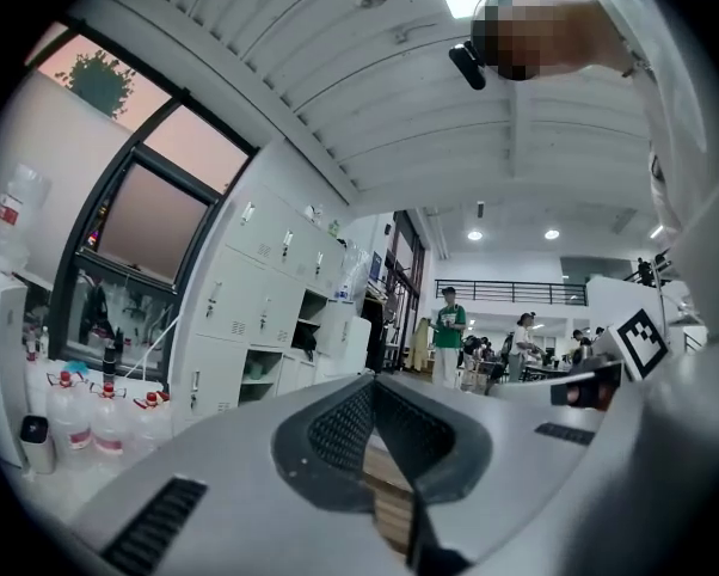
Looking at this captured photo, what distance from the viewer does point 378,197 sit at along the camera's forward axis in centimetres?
199.4

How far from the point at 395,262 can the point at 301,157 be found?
299.2cm

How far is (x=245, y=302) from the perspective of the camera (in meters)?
0.867

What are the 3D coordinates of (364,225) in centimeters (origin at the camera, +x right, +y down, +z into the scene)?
(7.4, -91.6, 254.3)

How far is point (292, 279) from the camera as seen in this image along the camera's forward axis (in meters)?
1.115

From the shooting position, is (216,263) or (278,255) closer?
(216,263)

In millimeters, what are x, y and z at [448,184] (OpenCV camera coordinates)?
(880, -1042, 1542)

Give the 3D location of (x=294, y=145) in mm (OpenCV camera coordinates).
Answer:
(-640, -1375, 1431)

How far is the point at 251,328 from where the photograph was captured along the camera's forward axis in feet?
2.932

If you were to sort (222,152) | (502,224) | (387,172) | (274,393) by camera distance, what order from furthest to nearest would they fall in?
(502,224) → (387,172) → (222,152) → (274,393)

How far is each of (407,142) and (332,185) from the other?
37.60 inches

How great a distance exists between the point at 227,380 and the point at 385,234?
114.60 inches

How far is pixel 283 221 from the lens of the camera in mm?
1036

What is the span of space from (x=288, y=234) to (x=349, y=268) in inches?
25.50

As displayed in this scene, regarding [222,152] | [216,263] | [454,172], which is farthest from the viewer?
[454,172]

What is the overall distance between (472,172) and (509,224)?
3.938m

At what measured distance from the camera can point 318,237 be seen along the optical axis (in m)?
1.281

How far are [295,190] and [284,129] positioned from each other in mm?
596

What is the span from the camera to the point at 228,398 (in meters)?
0.753

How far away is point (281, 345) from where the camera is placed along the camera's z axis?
1052mm

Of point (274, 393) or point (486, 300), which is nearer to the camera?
point (274, 393)

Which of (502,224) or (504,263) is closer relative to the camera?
(502,224)

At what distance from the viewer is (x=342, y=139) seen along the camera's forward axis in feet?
4.921
